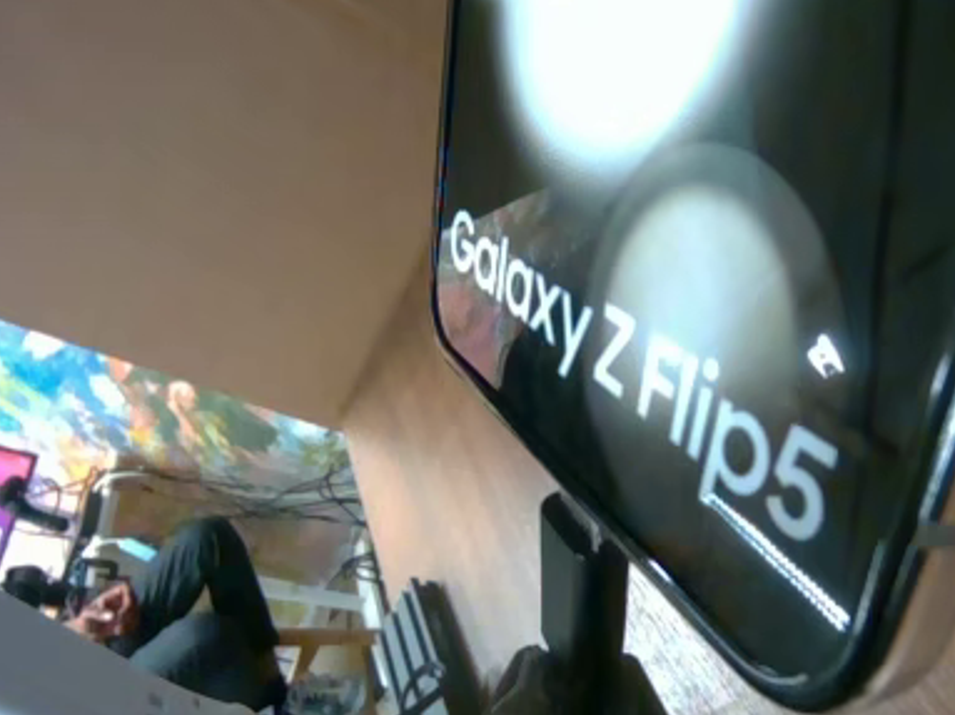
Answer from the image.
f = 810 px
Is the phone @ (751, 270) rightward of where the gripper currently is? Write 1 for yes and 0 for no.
1
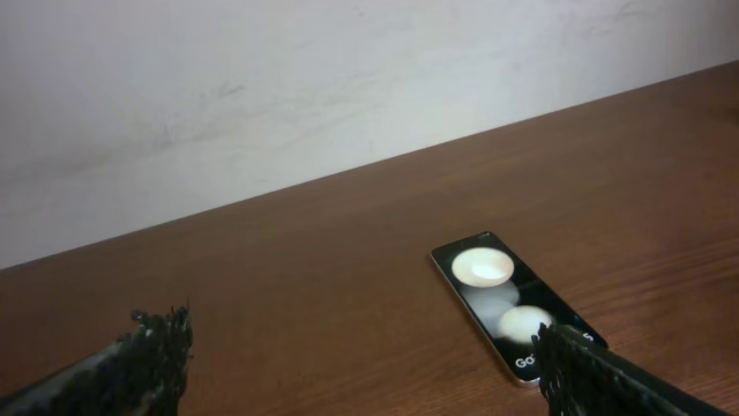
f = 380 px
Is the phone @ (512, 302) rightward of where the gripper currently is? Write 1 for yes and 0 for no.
1
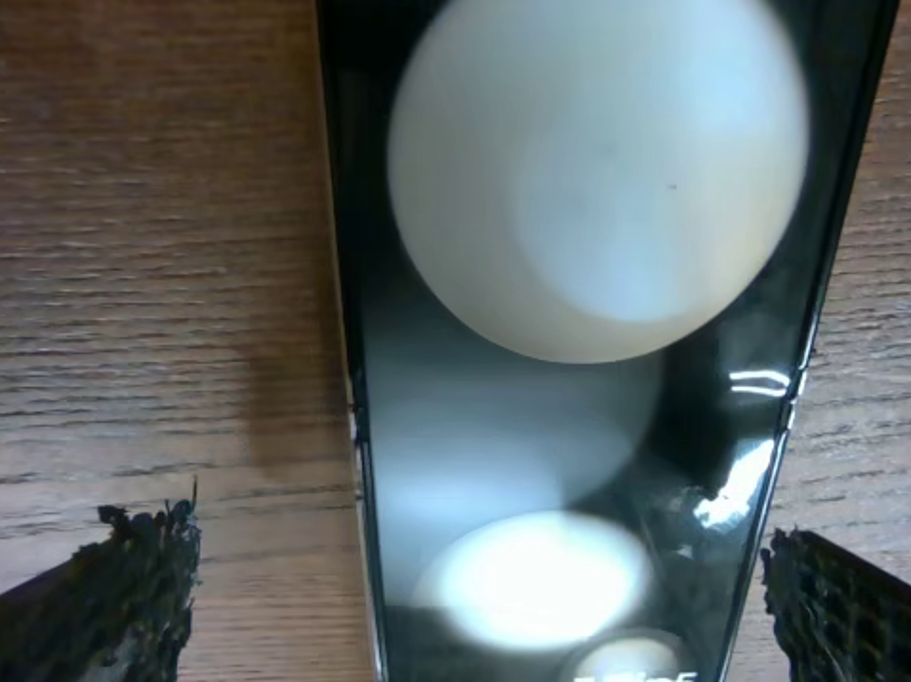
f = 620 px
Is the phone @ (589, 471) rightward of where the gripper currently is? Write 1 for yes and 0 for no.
1
